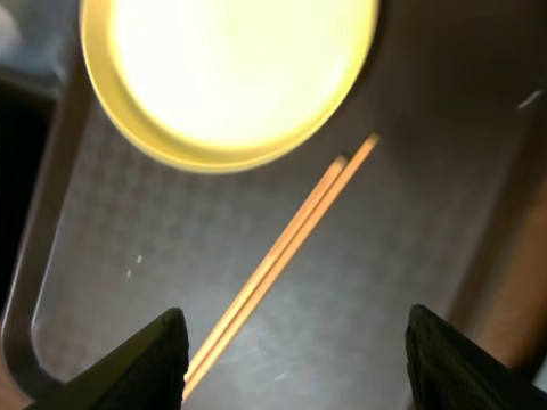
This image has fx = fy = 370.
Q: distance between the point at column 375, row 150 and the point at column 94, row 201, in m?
Around 0.202 meters, point to point.
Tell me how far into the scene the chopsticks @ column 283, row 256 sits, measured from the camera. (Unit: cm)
About 24.2 centimeters from the camera.
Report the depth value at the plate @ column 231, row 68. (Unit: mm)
The camera is 242 millimeters from the plate @ column 231, row 68.
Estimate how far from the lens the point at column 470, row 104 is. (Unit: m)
Roughly 0.210 meters from the viewpoint.
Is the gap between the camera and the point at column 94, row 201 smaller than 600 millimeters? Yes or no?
Yes.
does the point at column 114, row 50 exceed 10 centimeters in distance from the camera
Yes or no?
Yes.
